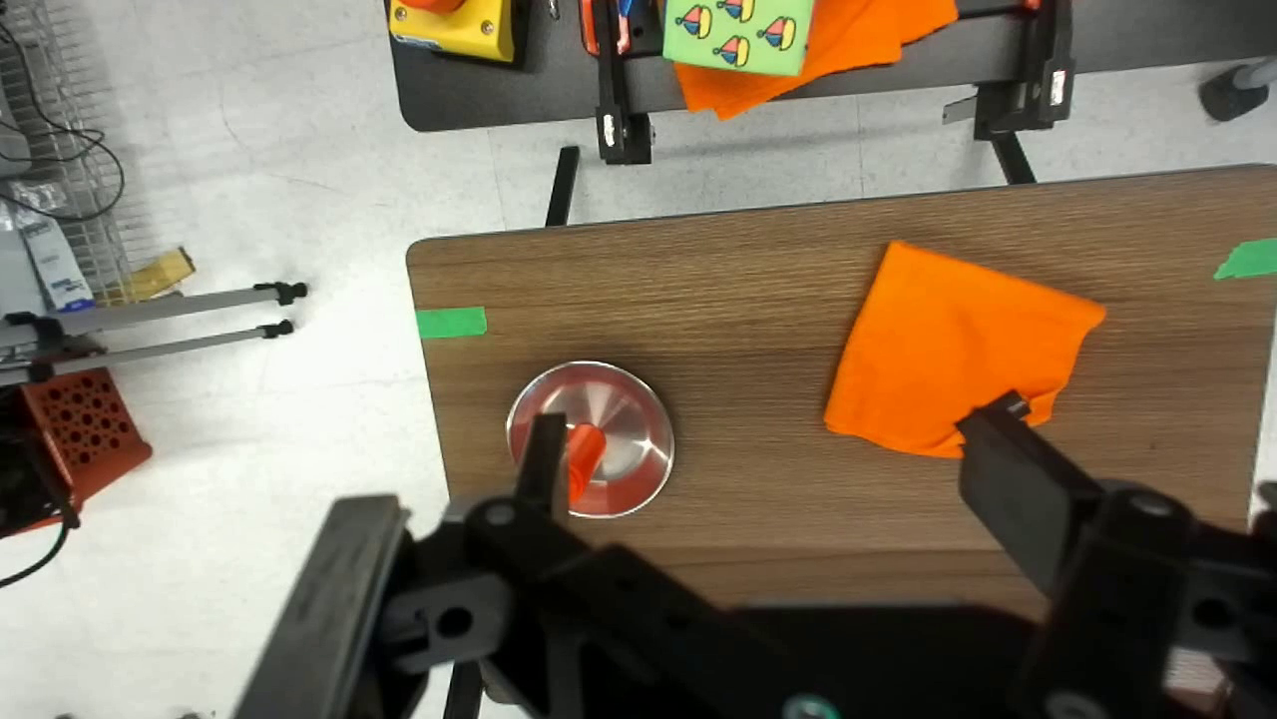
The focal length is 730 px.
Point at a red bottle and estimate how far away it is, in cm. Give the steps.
Location: (587, 450)
Edge pixels: (576, 501), (589, 425)
Span in the image = sqrt((589 - 576)^2 + (501 - 425)^2) = 77 px
Physical span ≈ 6.3 cm
Distance = focal length * physical span / span in the image = 730 * 6.3 / 77 = 59.7 cm
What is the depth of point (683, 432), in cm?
62.1
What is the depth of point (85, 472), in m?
1.46
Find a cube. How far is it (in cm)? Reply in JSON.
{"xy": [738, 35], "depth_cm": 42.7}
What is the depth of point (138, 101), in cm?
136.7
